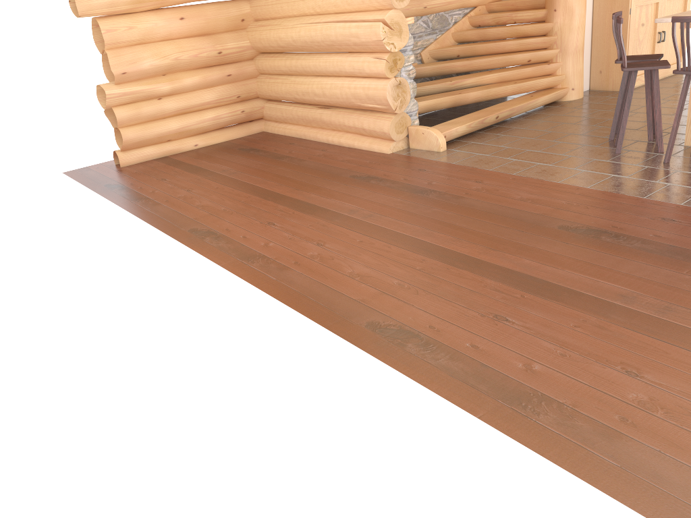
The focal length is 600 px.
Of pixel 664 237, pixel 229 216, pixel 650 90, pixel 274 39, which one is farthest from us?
pixel 274 39

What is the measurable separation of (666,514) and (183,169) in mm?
6945

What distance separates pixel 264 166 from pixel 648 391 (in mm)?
5635

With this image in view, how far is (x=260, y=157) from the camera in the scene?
800cm

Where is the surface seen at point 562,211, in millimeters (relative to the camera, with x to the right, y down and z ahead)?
(1788, -392, 4933)

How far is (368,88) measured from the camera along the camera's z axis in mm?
7246

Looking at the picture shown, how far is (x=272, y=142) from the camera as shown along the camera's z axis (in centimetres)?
876

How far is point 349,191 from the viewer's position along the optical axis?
6.15m

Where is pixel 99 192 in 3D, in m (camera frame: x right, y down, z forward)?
(-3.02, -0.82, 7.34)

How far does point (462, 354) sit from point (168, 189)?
192 inches

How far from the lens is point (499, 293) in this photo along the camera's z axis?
3.80 meters

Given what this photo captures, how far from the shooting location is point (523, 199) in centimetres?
531

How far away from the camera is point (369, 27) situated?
22.5 feet

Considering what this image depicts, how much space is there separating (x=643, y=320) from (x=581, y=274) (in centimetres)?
64

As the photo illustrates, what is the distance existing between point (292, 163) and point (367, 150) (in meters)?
0.97

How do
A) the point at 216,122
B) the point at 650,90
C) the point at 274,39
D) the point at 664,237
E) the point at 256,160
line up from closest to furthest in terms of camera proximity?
the point at 664,237 < the point at 650,90 < the point at 256,160 < the point at 274,39 < the point at 216,122

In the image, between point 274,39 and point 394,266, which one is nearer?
point 394,266

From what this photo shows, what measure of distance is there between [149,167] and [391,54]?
3.66 m

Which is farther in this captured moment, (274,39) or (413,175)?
(274,39)

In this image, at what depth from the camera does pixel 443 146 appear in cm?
712

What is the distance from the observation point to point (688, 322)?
3248 millimetres

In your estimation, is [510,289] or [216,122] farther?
[216,122]

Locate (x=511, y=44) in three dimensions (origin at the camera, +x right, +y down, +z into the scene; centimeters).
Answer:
(243, -314, 878)
